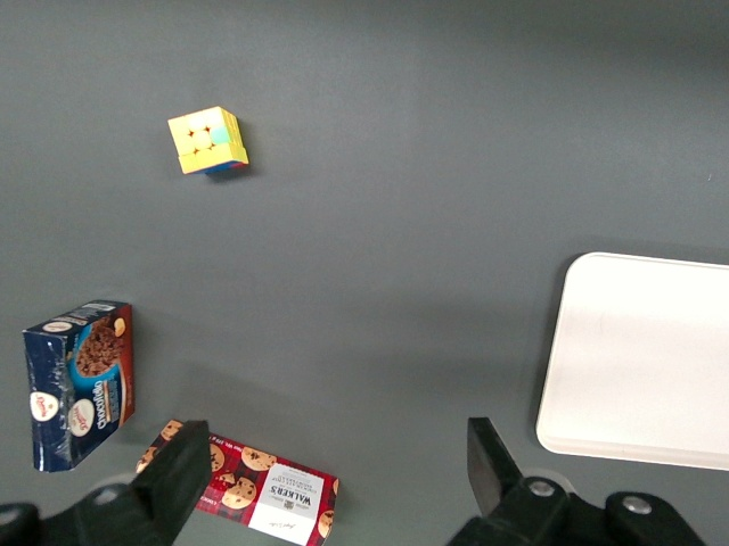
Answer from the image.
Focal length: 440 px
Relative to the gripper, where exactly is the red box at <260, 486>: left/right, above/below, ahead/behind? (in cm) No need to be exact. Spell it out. left by twelve centimetres / down by twenty-six centimetres / forward by thirty-four centimetres
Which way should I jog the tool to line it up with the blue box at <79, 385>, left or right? left
